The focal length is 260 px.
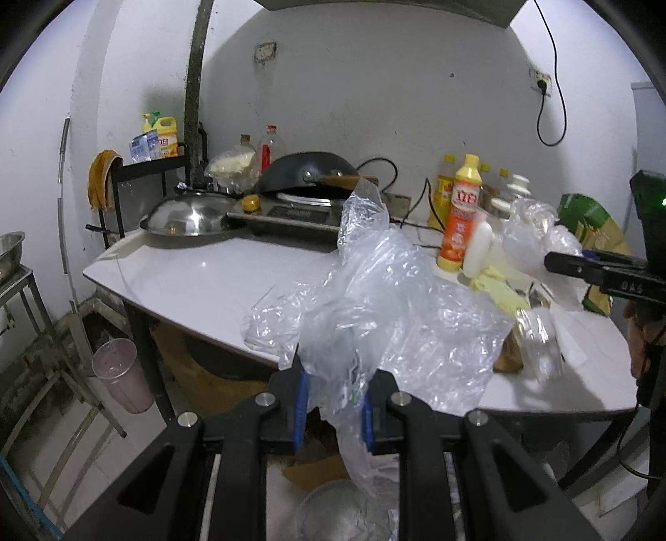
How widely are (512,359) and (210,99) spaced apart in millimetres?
1273

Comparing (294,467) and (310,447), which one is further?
(310,447)

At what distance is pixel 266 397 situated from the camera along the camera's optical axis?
0.077m

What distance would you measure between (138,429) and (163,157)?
1.088 meters

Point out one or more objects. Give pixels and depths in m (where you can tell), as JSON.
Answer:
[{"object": "white table", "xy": [200, 275], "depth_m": 0.401}, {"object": "big crumpled clear plastic bag", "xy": [387, 316]}]

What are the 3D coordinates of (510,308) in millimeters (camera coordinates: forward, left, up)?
(309, -267, -36)

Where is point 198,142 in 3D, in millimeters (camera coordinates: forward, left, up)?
(840, 542, 589)

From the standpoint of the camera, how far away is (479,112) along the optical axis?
56.6cm

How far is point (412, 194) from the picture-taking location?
776 millimetres

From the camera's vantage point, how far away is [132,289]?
34.3 cm

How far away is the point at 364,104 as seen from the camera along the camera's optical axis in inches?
26.77

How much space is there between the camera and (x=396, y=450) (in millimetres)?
64

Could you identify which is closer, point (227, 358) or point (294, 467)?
point (227, 358)

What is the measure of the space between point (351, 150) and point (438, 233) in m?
0.391

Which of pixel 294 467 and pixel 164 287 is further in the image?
pixel 294 467

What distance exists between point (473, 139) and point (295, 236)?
2.099 ft

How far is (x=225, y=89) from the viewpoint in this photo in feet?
2.501

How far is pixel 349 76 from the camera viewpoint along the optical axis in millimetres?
641
